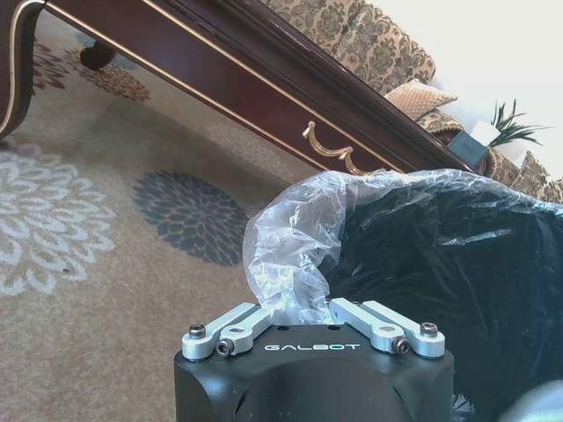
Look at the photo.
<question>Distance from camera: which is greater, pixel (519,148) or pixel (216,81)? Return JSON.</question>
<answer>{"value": "pixel (519,148)"}</answer>
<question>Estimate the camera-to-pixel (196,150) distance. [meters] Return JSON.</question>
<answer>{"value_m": 1.23}</answer>
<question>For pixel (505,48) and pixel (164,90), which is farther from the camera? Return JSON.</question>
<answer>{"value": "pixel (505,48)"}</answer>
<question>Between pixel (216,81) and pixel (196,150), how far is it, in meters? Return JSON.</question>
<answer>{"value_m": 0.60}</answer>
